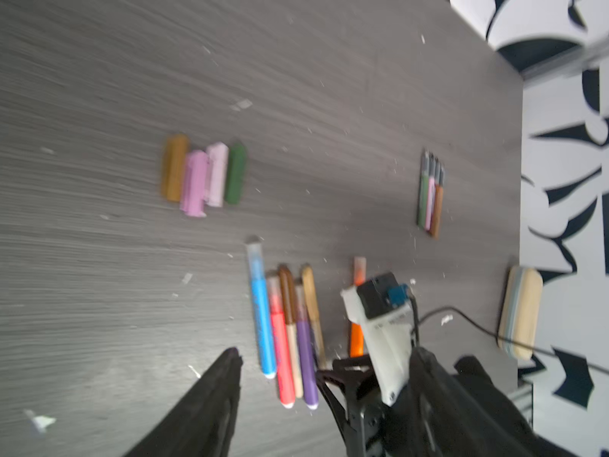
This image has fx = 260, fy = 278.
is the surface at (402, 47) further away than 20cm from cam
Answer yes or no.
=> Yes
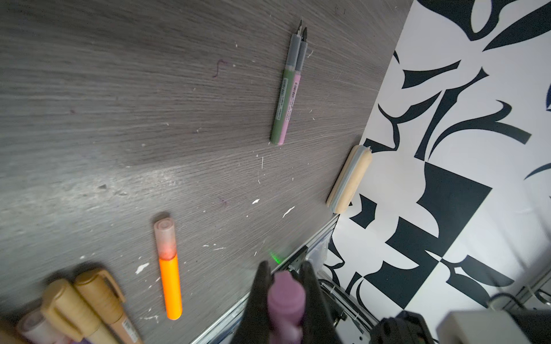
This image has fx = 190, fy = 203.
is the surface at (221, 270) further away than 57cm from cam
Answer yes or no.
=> No
